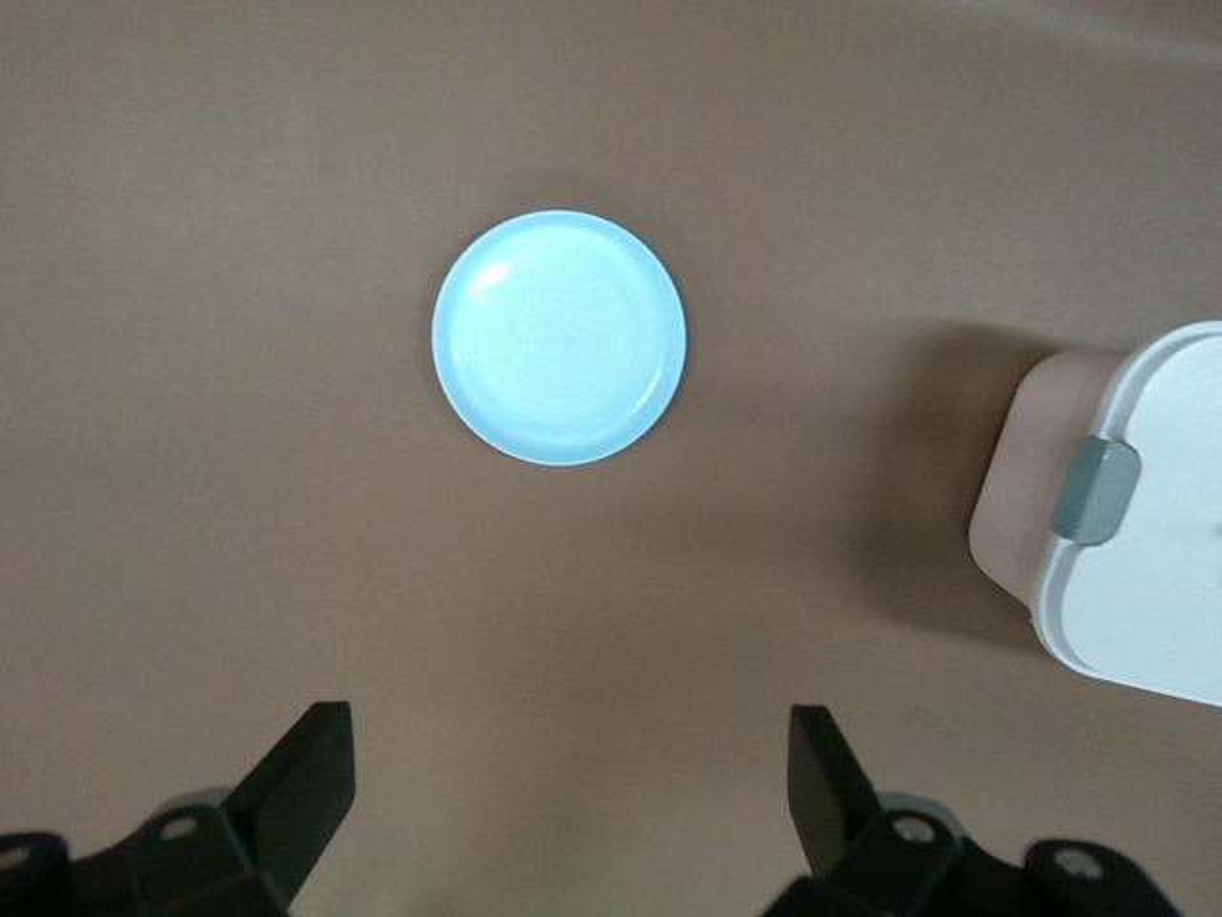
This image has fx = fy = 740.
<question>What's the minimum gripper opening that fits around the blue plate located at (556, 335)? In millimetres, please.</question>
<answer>roughly 188 millimetres</answer>
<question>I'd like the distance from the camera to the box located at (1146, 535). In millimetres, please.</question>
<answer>roughly 464 millimetres</answer>
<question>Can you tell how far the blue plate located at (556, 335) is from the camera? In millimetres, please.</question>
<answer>roughly 557 millimetres</answer>
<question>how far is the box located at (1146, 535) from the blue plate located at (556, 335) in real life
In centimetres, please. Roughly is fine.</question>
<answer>roughly 42 centimetres</answer>
